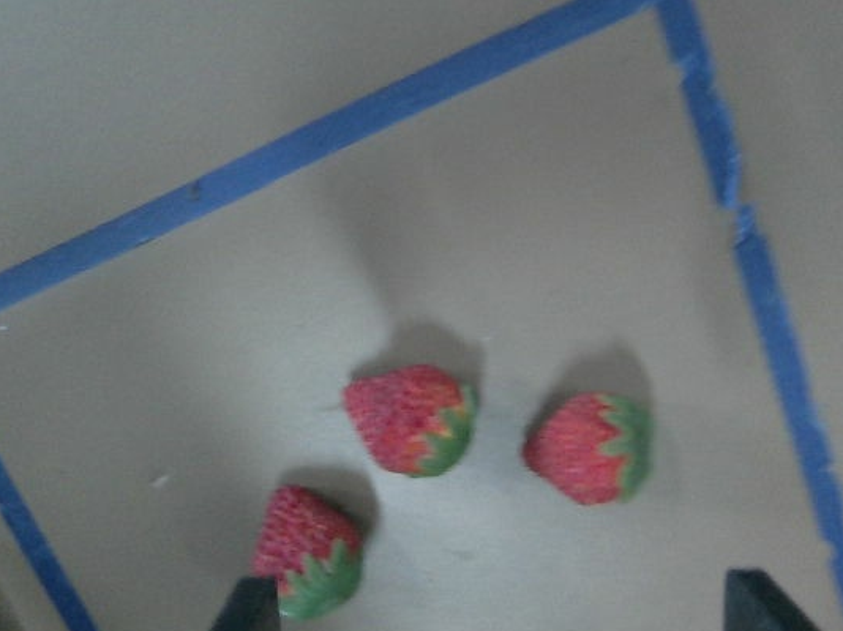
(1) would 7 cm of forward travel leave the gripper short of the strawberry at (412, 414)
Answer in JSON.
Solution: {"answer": false}
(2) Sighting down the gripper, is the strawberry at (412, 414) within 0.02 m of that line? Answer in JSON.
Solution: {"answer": false}
